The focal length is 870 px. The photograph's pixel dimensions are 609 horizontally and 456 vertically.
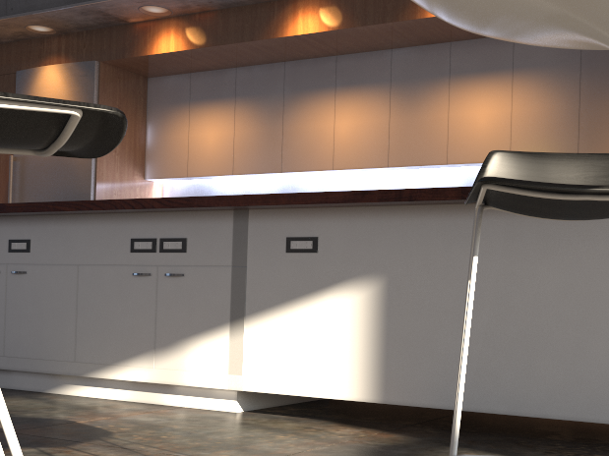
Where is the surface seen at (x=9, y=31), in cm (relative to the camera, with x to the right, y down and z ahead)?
(-247, -164, 786)

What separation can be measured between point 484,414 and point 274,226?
4.38ft

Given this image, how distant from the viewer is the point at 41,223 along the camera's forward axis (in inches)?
183

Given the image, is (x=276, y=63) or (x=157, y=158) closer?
(x=276, y=63)

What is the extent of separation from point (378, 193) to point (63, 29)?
16.6 feet

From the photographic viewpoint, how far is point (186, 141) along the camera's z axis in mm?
7702

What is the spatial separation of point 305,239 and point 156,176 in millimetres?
4331

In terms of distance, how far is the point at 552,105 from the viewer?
19.4ft

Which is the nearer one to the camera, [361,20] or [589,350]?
[589,350]

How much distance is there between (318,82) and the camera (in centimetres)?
701

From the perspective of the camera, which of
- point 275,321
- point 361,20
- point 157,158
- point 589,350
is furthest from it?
point 157,158

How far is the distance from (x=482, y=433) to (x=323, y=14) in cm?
383

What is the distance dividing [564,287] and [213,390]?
172 centimetres

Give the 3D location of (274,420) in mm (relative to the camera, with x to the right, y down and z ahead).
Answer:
(-131, 822, 3711)

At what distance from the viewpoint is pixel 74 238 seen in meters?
4.50

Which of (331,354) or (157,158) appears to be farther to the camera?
(157,158)

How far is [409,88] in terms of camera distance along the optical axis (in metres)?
6.55

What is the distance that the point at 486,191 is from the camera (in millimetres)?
1470

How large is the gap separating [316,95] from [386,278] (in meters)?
3.71

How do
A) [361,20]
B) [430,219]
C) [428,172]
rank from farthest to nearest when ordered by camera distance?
[428,172]
[361,20]
[430,219]

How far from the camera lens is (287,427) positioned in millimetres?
3513

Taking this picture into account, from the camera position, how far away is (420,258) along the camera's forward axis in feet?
11.3

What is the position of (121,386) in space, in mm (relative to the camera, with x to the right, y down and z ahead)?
(-889, 779, 4334)
